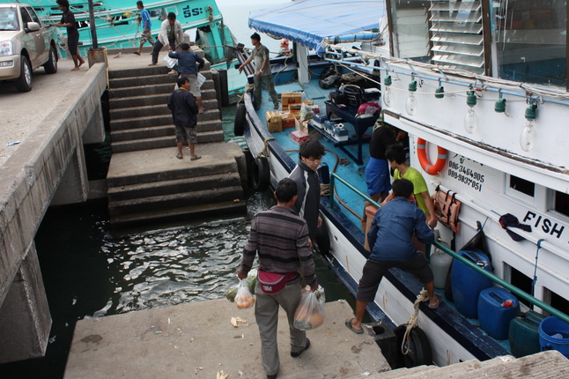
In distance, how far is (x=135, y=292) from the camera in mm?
7763

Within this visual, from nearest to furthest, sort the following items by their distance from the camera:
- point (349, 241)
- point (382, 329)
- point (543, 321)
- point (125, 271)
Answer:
point (543, 321)
point (382, 329)
point (349, 241)
point (125, 271)

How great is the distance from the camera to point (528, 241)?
4.84 meters

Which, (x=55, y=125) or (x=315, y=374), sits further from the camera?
(x=55, y=125)

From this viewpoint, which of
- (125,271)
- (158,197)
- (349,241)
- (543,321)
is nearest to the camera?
(543,321)

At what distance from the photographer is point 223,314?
5588 millimetres

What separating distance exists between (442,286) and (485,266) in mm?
711

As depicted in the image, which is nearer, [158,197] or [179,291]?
[179,291]

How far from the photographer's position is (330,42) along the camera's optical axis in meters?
8.00

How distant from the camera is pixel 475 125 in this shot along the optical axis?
4.92m

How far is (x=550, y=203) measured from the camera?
4.65 meters

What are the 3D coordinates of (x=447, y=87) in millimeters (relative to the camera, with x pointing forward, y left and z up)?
(5388, -1626, 1018)

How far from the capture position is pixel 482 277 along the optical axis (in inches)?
201

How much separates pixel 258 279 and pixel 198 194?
599 cm

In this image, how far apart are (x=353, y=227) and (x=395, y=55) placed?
2.24 metres

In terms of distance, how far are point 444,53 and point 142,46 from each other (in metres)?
13.4

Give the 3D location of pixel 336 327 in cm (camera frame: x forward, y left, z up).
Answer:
(528, -50, -134)

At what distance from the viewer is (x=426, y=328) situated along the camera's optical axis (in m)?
5.45

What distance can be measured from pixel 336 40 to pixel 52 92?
230 inches

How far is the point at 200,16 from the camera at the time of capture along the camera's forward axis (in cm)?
2596

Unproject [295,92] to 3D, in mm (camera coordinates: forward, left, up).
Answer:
(12168, -248, 2169)

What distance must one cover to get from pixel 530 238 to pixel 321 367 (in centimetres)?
215

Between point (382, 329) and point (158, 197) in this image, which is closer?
point (382, 329)
